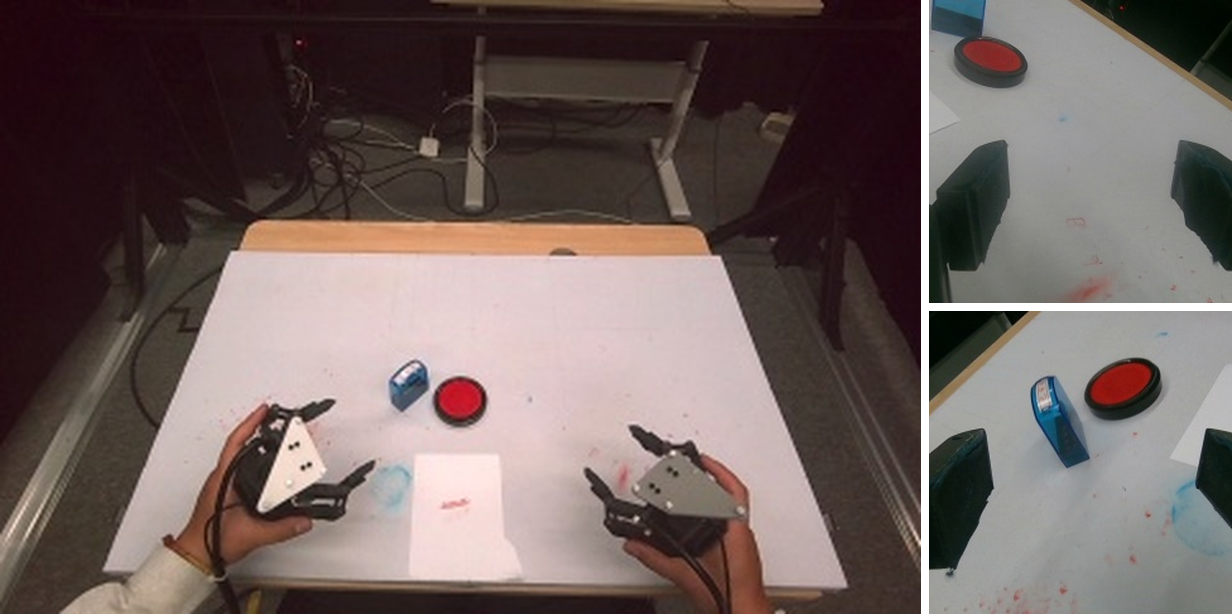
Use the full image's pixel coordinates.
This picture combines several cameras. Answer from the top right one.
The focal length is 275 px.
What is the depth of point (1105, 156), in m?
0.241
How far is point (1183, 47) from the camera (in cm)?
157.5
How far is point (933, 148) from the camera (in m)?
0.185
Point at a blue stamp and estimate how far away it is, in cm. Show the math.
Location: (958, 15)
Edge pixels: (932, 18), (984, 18)
Apparent span = 984 - 932 = 52 px
True span ≈ 5.0 cm
Distance = focal length · true span / apparent span = 275 · 5.0 / 52 = 26.4 cm
